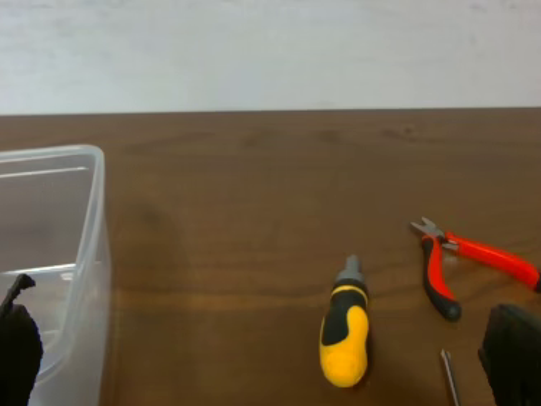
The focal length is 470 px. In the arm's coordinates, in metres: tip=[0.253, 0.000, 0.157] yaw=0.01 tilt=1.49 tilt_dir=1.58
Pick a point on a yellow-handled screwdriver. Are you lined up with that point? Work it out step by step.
Yellow-handled screwdriver: at (345, 323)
Going straight down, the gripper lands: below the picture
Gap right in the picture ≈ 0.046 m
Gap up in the picture ≈ 0.130 m
Picture right, in the arm's axes = (cos(yaw), sin(yaw)) = (cos(0.01), sin(0.01)) = (1.000, 0.010)
Picture up, in the arm's axes = (-sin(yaw), cos(yaw)) = (-0.010, 1.000)
Move = gap right × picture right + gap up × picture up = 0.046 × (1.000, 0.010) + 0.130 × (-0.010, 1.000) = (0.045, 0.130) m
New position = tip + move = (0.253, 0.000) + (0.045, 0.130) = (0.298, 0.130) m
Length of the move = √(0.045² + 0.130²) = 0.138 m
Lined up (within 0.02 m)? 0.138 ≥ 0.02, so no
